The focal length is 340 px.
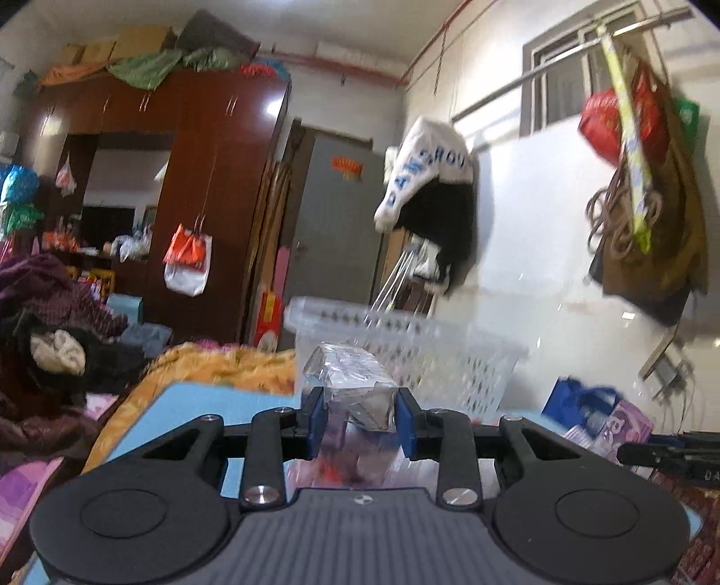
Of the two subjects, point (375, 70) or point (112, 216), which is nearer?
point (112, 216)

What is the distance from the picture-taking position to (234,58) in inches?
78.68

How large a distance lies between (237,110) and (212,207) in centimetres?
81.7

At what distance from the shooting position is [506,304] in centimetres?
120.4

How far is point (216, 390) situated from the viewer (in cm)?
40.6

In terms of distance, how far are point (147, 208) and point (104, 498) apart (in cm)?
322.3

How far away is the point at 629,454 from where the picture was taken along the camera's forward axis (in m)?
0.173

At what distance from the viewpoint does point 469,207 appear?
148.5 cm

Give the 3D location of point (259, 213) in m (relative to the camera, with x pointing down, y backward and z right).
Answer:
(-0.842, -2.473, -0.785)

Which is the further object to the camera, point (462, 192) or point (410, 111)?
point (410, 111)

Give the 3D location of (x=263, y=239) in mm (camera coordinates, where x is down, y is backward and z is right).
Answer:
(-671, -2641, -797)

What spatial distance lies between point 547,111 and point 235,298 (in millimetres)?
2307

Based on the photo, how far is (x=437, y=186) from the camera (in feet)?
4.689

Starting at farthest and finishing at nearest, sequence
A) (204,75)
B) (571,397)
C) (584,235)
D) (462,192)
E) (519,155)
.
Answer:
(204,75) → (462,192) → (519,155) → (584,235) → (571,397)

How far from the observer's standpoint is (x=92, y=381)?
2.482 ft

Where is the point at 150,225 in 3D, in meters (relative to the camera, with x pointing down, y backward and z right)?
(-0.773, -2.277, -1.705)

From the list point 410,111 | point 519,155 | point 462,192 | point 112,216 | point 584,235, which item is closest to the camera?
point 584,235

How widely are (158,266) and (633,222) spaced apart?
2676 mm

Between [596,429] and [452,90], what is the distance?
7.070 feet

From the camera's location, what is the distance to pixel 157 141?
2149mm

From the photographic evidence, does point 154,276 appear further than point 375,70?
No

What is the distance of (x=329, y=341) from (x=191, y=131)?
261.0 cm

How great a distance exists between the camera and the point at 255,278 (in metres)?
2.616
